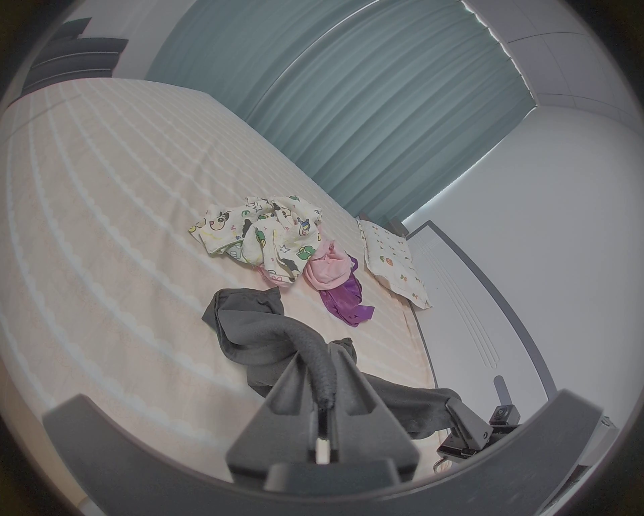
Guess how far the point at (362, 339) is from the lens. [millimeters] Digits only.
450
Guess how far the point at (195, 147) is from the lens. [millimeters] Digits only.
411
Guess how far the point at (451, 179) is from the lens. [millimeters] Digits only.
1329
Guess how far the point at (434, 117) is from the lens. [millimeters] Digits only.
1050
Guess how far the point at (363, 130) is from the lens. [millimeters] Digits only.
1210
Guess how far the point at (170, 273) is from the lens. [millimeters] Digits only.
208
